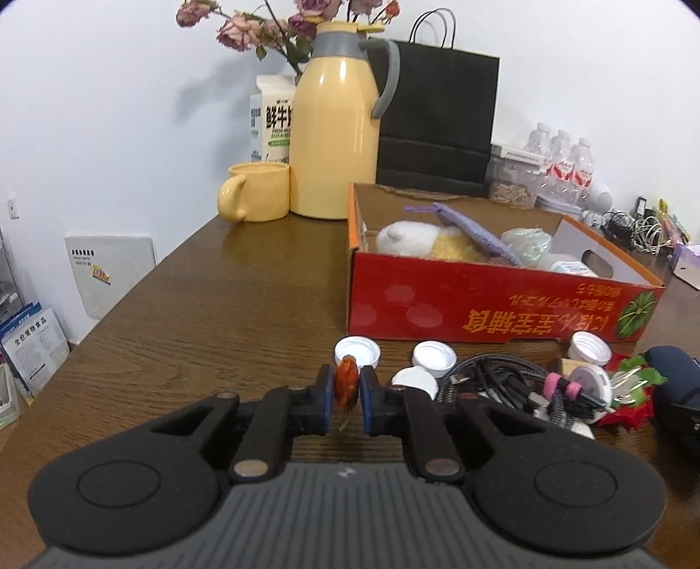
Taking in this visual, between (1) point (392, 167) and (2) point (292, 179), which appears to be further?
(1) point (392, 167)

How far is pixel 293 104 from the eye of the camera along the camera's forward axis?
0.421m

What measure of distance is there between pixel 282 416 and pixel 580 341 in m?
0.255

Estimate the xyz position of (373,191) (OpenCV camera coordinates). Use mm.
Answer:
(32, -127, 397)

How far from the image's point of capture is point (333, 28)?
0.358 meters

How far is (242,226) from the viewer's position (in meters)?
0.443

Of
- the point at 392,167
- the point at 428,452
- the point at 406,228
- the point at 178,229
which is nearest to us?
the point at 428,452

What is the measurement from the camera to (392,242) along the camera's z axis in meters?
0.318

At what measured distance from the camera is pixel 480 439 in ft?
0.231

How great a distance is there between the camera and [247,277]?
31.4cm

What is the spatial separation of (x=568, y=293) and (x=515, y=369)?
0.092m

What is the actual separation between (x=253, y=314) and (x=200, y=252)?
0.156m

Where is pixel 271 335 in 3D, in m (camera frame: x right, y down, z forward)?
(-0.057, 0.032, 0.238)

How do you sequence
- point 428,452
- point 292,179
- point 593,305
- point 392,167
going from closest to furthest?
point 428,452 < point 593,305 < point 292,179 < point 392,167

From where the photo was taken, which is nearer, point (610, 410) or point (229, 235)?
point (610, 410)

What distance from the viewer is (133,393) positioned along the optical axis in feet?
0.565

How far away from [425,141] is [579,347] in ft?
1.526

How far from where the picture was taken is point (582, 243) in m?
0.357

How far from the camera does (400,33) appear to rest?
20.45 inches

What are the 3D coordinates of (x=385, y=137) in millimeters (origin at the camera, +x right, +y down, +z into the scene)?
(69, -284, 551)

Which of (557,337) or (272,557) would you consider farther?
(557,337)

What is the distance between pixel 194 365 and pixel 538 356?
26.0cm

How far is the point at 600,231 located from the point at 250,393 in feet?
2.842
